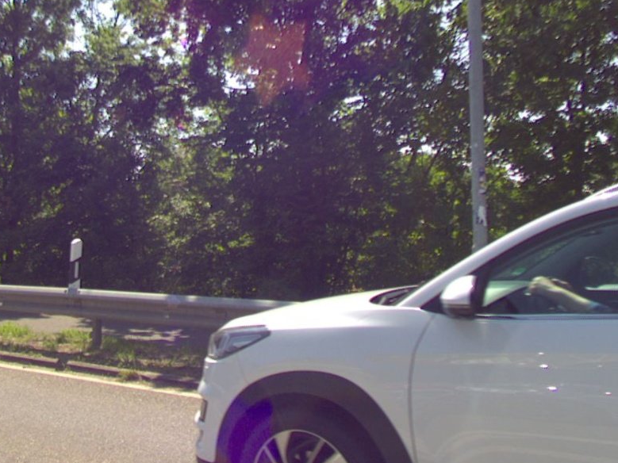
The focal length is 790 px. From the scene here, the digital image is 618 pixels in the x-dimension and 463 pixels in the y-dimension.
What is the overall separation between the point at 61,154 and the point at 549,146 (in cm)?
966

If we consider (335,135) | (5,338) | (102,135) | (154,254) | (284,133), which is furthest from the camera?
(102,135)

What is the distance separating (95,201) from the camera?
1604 centimetres

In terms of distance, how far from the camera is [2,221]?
17.1 meters

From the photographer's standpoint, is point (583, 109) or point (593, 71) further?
point (593, 71)

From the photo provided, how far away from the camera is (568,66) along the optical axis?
11.3 metres

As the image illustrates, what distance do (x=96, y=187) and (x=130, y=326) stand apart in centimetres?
849

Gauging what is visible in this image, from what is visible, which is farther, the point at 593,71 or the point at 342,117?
the point at 342,117

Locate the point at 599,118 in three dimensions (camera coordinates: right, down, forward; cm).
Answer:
(437, -170, 1313)

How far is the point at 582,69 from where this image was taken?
11.0 metres

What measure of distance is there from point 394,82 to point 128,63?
6809mm

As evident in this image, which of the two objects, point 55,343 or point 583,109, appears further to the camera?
point 583,109

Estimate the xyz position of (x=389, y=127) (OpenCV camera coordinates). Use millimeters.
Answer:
(1228, -1636, 13106)

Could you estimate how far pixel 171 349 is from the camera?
10.5 m

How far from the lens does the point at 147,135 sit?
15.3m

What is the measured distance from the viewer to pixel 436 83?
40.8ft

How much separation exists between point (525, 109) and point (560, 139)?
2.36 feet

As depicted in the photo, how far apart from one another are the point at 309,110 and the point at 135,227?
558 cm

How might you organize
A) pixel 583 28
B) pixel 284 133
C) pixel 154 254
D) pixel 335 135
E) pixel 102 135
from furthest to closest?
pixel 102 135 → pixel 154 254 → pixel 284 133 → pixel 335 135 → pixel 583 28

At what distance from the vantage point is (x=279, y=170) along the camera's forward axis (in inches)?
547

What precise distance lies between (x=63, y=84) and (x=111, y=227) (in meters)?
3.43

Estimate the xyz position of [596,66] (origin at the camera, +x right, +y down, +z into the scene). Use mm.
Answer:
(3762, -2165, 11415)

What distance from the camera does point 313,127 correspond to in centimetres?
1302
